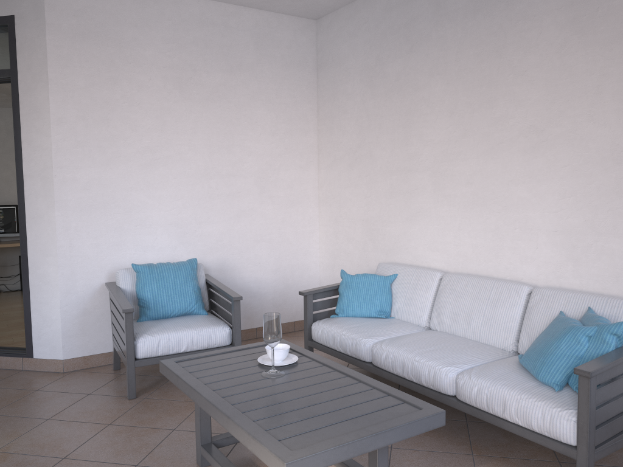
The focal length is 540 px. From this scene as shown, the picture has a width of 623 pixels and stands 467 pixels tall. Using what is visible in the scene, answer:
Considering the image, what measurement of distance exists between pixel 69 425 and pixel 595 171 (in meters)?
3.25

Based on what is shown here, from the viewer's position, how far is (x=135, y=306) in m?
3.94

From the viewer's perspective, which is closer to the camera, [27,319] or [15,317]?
[27,319]

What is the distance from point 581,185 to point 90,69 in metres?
3.41

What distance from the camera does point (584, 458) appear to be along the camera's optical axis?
7.13 feet

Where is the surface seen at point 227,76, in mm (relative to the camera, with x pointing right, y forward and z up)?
(-713, 4566, 1331)

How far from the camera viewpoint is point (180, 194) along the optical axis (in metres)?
4.40

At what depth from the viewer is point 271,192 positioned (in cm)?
486

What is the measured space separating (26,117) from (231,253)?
187cm

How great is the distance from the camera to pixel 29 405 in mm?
3381

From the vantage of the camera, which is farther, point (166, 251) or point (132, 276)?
point (166, 251)

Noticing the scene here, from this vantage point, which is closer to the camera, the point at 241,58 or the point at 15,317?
the point at 241,58

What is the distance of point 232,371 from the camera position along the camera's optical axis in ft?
8.44

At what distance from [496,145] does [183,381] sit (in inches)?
92.5

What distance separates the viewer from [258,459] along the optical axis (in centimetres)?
266

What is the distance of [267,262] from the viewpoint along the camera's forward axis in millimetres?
4879

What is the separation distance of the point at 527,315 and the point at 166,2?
3.50m

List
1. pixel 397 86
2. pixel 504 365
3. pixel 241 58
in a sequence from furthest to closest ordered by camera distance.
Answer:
pixel 241 58 > pixel 397 86 > pixel 504 365

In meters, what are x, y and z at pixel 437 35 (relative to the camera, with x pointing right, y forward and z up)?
(0.88, 3.78, 1.39)

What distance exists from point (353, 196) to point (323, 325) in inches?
54.0

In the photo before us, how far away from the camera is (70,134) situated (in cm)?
393

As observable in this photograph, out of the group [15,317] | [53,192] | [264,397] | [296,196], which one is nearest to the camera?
[264,397]

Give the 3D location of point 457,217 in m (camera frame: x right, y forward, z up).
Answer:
(1.01, 3.71, 0.11)
